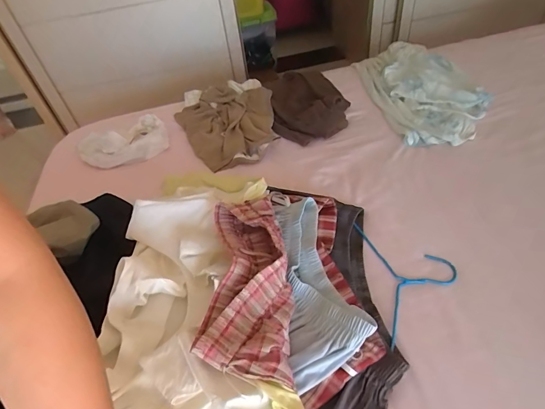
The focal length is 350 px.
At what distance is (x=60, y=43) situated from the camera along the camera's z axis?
126.3 cm

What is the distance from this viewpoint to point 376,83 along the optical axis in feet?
3.40

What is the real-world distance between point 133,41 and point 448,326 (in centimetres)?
139.2

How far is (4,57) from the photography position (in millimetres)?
1238

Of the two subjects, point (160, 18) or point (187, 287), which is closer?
point (187, 287)

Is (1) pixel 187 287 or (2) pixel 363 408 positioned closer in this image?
(2) pixel 363 408

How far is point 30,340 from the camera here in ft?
0.77

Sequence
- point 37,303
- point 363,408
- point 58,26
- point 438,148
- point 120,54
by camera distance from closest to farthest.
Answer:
point 37,303, point 363,408, point 438,148, point 58,26, point 120,54

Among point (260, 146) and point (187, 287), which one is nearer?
point (187, 287)

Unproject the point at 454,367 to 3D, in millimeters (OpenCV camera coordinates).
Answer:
(254, 227, 491)

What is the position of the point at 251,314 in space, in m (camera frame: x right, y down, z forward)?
(-0.029, 0.148, 0.474)

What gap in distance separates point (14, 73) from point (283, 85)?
39.24 inches

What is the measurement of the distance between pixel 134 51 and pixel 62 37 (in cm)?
24.4

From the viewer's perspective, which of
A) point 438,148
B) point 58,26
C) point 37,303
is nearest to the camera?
point 37,303

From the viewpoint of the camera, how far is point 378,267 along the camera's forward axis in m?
0.60

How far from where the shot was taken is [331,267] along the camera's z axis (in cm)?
56.2

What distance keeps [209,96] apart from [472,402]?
0.91 meters

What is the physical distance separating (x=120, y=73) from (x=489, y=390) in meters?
1.50

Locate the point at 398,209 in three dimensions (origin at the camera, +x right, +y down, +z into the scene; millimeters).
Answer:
(237, 10, 663)

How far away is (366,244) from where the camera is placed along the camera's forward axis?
2.090 feet

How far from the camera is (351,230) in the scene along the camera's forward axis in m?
0.67

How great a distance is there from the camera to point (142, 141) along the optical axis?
89.4 centimetres

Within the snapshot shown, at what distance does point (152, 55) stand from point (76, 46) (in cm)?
26.3
